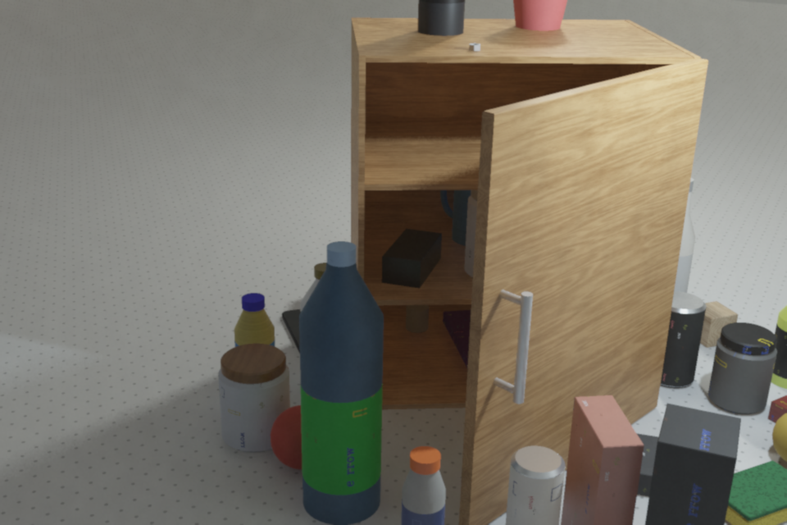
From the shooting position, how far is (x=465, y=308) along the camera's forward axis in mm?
1522

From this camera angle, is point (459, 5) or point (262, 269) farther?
point (262, 269)

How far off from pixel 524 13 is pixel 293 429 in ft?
2.03

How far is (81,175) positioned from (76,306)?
707mm

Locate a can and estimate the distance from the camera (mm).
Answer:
(683,340), 1297 mm

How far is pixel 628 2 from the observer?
501.6cm

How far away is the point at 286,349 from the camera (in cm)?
141.4

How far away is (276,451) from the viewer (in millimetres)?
1114

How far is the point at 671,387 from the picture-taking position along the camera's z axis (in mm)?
1329

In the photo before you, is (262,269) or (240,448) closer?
(240,448)

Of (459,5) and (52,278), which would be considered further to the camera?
(52,278)

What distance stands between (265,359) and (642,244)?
18.47 inches

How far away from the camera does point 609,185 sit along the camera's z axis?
3.351 feet

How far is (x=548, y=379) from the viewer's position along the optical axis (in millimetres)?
1049

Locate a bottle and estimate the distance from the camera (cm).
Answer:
[341,393], 97.9 cm

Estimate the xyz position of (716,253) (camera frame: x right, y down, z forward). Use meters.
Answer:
(0.609, -0.016, 1.795)

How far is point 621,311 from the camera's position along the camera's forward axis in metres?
1.13

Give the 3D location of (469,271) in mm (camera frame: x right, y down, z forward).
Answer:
(100, 12, 1263)

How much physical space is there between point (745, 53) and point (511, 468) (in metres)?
3.22
